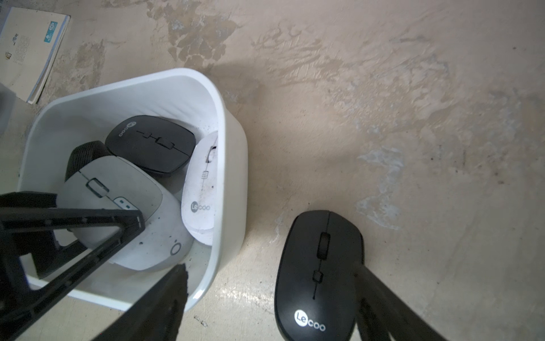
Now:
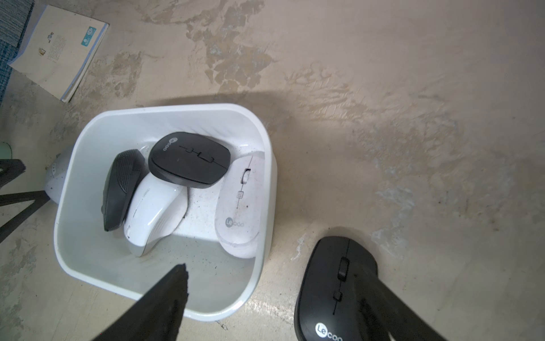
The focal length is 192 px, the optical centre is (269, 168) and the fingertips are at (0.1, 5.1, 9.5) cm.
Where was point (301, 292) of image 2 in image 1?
[278, 277]
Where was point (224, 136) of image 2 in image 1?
[188, 116]
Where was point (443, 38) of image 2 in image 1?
out of view
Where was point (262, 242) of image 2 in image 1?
[221, 222]
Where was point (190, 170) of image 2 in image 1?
[148, 158]
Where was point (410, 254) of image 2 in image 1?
[401, 222]
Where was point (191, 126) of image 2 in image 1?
[150, 107]
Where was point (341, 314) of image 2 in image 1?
[322, 298]
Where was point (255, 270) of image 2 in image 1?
[212, 254]
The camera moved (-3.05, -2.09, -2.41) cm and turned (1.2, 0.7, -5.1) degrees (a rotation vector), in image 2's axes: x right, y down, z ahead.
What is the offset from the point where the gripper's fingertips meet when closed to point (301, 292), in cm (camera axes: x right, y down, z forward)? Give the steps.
Same point in image 1: (278, 277)
Lens distortion: small
Corrected for the turn = (278, 277) rotated by (-1.2, -0.7, 5.1) degrees = (266, 283)
Disparity in x = 266 - 301 = -35 px
Pixels from centre = 266 - 269 = -3 px
Depth = (focal length * move right - pixels from centre * move ahead) / disparity = (192 * (-3.05) - (-3) * (-2.41)) / (-35) = (-585.6 - 7.23) / (-35) = -592.83 / (-35) = 16.9 cm
Right of the camera: about 2.8 cm
Down from the camera: about 10.2 cm
Offset = (right, down, depth) - fingertips = (2.8, 10.2, 16.9) - (0.1, 5.1, 9.5) = (2.7, 5.1, 7.4) cm
Between the fingers? no
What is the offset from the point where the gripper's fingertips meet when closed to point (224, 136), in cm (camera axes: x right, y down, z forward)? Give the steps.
Same point in image 1: (188, 116)
Lens distortion: small
Corrected for the turn = (188, 116) rotated by (-1.2, -0.7, 5.1) degrees = (190, 113)
Disparity in x = 190 - 224 = -34 px
Pixels from centre = 190 - 269 = -79 px
Depth = (focal length * move right - pixels from centre * move ahead) / disparity = (192 * (-3.05) - (-79) * (-2.41)) / (-34) = (-585.6 - 190.39) / (-34) = -775.99 / (-34) = 22.8 cm
Right of the camera: about -5.4 cm
Down from the camera: about -3.5 cm
Offset = (right, down, depth) - fingertips = (-5.4, -3.5, 22.8) - (0.1, 5.1, 9.5) = (-5.5, -8.6, 13.3) cm
Between the fingers? no
